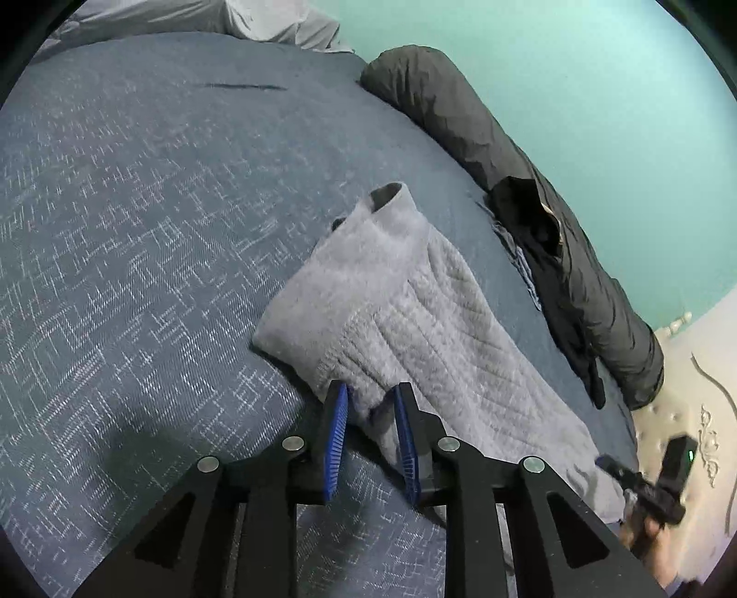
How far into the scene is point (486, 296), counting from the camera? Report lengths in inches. 14.5 inches, roughly.
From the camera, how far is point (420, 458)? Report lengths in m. About 0.070 meters from the camera.
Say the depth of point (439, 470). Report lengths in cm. Approximately 6.7 centimeters.
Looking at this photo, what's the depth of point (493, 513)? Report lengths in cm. 4.6 centimeters or so.
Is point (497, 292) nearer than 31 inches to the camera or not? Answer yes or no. Yes.
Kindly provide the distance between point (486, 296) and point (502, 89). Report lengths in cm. Around 94.0 centimeters.
